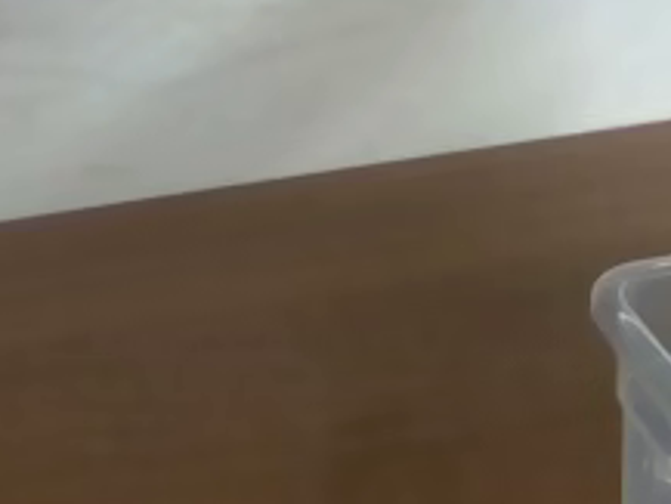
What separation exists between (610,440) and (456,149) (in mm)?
291

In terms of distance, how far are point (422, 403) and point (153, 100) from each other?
0.27 m

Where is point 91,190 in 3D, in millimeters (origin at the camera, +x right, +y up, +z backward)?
(-149, 37, -605)

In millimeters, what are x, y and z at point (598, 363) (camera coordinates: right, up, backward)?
(110, -47, -427)

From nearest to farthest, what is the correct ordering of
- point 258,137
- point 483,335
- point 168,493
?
point 168,493 → point 483,335 → point 258,137

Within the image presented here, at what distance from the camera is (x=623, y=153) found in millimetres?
618

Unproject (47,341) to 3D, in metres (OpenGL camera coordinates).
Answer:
(-0.139, -0.043, -0.477)

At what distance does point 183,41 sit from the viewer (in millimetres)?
576

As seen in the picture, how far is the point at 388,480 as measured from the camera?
37.1 centimetres

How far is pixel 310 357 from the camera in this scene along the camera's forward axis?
1.471 ft

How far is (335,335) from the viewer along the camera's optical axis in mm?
463

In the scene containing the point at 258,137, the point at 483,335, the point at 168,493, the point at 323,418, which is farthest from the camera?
the point at 258,137

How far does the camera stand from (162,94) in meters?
0.59

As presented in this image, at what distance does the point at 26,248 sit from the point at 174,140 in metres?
0.11

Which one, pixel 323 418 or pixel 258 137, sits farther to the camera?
pixel 258 137

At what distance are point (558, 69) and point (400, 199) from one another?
5.22 inches

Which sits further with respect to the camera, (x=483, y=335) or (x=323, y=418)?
(x=483, y=335)

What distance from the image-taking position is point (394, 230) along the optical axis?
55.1cm

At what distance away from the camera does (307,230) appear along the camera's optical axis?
560mm

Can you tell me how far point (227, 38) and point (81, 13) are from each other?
8.2 centimetres

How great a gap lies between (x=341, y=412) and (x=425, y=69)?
27.0 centimetres

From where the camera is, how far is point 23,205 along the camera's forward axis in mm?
601
